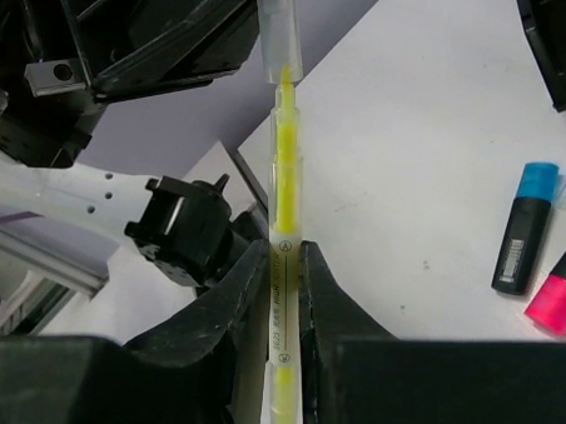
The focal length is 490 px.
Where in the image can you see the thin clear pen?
(284, 151)

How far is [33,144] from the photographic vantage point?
29.6 cm

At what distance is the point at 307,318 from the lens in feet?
0.289

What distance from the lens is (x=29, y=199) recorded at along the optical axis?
1.499 feet

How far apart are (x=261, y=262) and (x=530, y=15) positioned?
0.347m

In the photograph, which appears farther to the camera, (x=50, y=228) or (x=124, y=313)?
(x=50, y=228)

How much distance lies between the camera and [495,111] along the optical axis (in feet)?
1.440

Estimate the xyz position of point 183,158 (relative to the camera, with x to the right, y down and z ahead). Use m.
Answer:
(-0.152, -0.083, 0.759)

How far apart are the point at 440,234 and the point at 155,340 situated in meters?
0.371

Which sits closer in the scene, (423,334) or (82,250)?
(423,334)

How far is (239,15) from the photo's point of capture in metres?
0.137

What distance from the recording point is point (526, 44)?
0.455 metres

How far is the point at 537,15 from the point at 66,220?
454 mm

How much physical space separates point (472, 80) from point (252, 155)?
0.320 meters

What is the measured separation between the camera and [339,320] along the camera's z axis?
86 millimetres

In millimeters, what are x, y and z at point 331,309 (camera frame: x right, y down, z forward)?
(9, 18, 92)

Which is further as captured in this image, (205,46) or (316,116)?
(316,116)

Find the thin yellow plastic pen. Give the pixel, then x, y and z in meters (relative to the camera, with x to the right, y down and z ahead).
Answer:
(284,183), at (0.001, -0.008, 0.134)

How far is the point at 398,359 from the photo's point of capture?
0.033 metres
